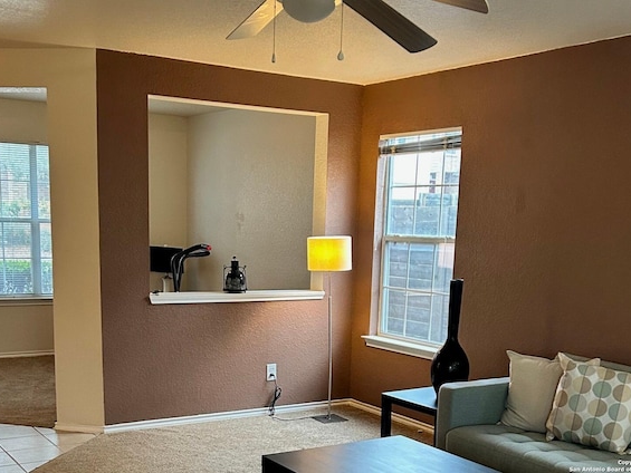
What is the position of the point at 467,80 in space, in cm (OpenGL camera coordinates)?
(98, 100, -391)

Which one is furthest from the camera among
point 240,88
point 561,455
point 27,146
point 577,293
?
point 27,146

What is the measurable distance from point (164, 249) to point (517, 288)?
3.84m

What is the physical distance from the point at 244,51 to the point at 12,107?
3.48 m

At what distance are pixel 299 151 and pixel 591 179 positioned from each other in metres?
2.46

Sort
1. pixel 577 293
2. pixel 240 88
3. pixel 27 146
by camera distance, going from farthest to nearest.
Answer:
1. pixel 27 146
2. pixel 240 88
3. pixel 577 293

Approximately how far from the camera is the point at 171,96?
13.0 feet

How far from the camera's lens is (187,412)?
413 cm

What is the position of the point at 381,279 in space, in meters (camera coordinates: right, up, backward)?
(0.50, -0.32, -4.59)

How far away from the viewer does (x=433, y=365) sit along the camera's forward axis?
343 centimetres

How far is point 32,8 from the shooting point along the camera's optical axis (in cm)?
289

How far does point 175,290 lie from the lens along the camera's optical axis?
512 centimetres

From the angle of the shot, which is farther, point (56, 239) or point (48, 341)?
point (48, 341)

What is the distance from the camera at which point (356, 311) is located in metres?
4.70

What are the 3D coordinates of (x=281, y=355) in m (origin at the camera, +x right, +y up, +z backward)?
(-0.25, -0.87, -4.45)

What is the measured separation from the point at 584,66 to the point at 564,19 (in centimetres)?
52

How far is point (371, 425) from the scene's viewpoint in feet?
13.8

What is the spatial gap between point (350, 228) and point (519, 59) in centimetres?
173

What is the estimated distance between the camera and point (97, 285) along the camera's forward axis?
12.6 feet

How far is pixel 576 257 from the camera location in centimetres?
333

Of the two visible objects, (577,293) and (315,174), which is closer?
(577,293)

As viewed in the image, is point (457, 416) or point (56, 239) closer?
point (457, 416)

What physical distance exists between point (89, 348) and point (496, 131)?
9.51 feet
